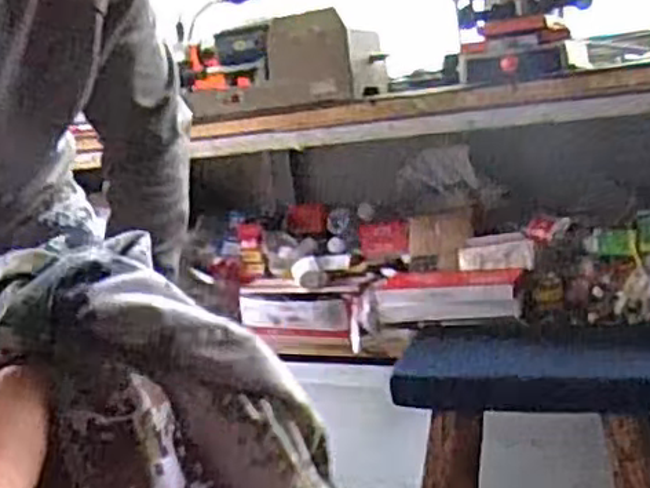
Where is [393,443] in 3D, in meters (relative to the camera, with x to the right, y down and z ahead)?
(0.114, 0.333, 1.430)

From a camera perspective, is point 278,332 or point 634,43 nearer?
point 634,43

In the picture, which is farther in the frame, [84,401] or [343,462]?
[343,462]

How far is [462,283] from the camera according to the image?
131.1 cm

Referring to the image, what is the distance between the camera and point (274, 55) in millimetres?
1258

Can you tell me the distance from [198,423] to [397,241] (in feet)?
3.410

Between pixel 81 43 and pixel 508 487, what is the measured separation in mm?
865

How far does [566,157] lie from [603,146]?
0.058 meters

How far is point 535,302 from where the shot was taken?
1281 millimetres

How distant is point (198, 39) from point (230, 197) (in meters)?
0.361

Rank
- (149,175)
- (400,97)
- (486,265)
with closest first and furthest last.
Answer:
(149,175) → (400,97) → (486,265)

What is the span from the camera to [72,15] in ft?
2.987

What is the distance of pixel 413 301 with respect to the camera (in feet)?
4.366

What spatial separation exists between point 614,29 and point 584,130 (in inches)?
6.23

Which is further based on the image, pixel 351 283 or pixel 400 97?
pixel 351 283

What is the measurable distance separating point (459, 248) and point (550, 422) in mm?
307

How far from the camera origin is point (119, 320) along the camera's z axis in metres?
0.408

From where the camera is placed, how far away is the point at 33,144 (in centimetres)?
95.2

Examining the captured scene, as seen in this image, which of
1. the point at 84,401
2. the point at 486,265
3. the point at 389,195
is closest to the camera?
the point at 84,401

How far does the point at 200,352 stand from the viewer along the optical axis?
43.1cm

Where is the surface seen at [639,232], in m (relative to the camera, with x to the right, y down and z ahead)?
(0.450, -0.017, 1.230)

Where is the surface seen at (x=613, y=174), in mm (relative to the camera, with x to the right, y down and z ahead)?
(423, -102, 1260)

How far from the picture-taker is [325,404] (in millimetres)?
1486
